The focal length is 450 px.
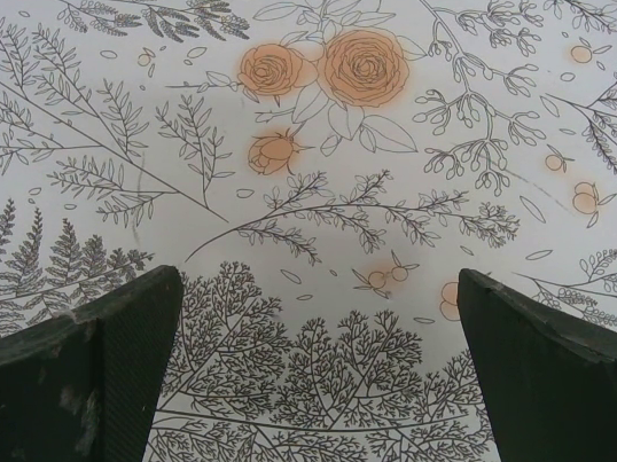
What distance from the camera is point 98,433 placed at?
0.298 feet

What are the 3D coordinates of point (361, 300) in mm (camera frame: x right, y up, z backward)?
(20, -27, -173)

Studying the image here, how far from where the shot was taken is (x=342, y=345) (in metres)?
0.17

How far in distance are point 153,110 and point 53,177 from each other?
50 mm

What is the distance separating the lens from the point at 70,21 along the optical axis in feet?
0.67

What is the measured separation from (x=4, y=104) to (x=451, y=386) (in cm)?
22.0

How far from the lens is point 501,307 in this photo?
0.363 feet

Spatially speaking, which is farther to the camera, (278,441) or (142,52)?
(142,52)

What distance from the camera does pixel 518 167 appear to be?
18.4 cm

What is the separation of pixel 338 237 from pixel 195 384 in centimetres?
7.7

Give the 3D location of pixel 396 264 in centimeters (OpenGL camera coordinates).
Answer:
(3.4, -1.3, -17.6)

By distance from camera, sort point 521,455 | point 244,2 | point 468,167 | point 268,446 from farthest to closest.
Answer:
point 244,2
point 468,167
point 268,446
point 521,455

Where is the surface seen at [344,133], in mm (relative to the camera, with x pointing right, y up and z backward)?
(15, 41, -189)

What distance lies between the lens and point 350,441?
6.37 inches

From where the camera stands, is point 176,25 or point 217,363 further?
point 176,25

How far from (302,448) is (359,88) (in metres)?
0.14

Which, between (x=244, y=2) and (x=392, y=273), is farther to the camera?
(x=244, y=2)

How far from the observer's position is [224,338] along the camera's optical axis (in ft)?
0.56

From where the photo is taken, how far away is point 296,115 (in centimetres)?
19.2

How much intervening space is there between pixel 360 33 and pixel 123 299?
156 mm

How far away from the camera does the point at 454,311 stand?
0.561ft

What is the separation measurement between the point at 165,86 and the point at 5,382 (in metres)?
0.16

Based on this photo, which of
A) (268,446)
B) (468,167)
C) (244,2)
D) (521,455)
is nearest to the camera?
(521,455)
